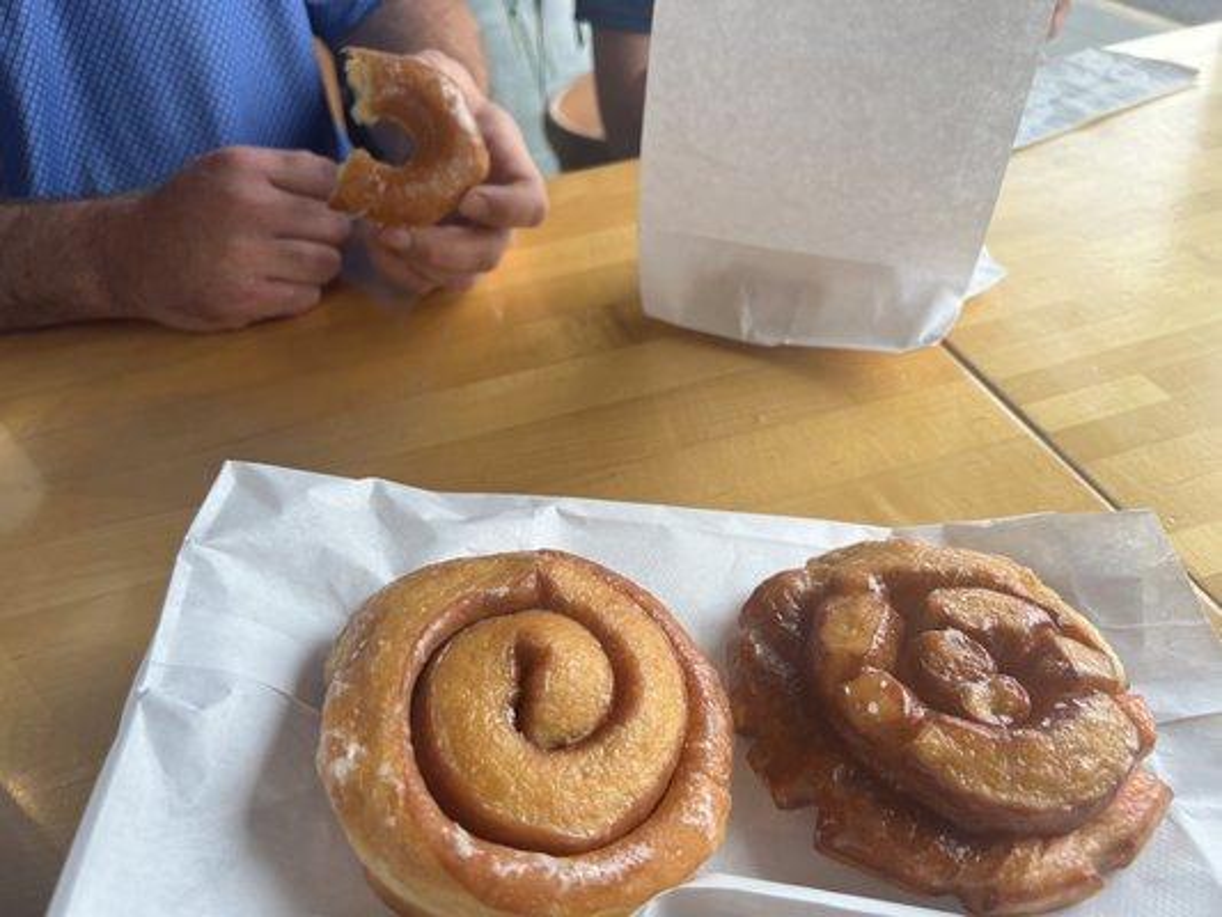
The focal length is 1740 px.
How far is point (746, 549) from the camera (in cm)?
78.7
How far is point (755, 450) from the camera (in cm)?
85.3
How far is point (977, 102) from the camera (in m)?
0.85
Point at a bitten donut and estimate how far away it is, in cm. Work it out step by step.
Location: (427, 136)
Edges: (400, 56), (420, 225)
Size in pixels = √((420 - 400)² + (225 - 56)²) = 170 px
Physical size ≈ 9.0 cm
Distance from the camera = focal length × physical size / size in pixels = 1740 × 9.0 / 170 = 92.1 cm
